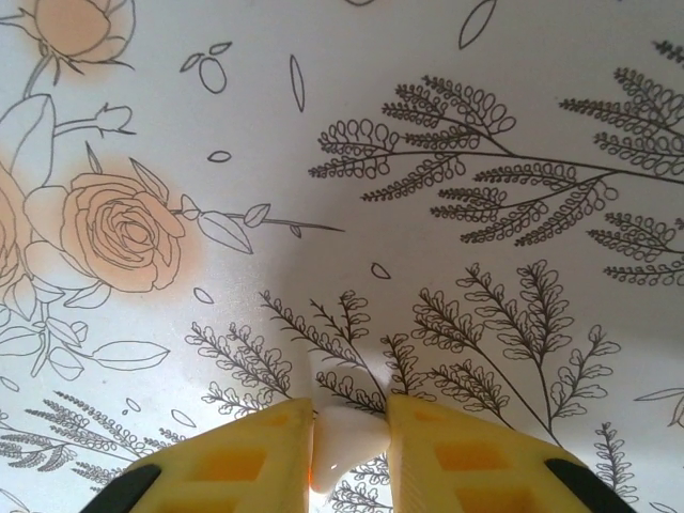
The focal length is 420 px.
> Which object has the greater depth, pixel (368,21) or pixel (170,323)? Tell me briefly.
Pixel (170,323) lies farther out.
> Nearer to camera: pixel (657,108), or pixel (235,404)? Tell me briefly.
Pixel (657,108) is the nearer one.
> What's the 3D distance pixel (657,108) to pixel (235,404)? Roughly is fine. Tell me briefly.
Just about 100 millimetres.
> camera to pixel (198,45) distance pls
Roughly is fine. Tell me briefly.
The depth is 68 millimetres.
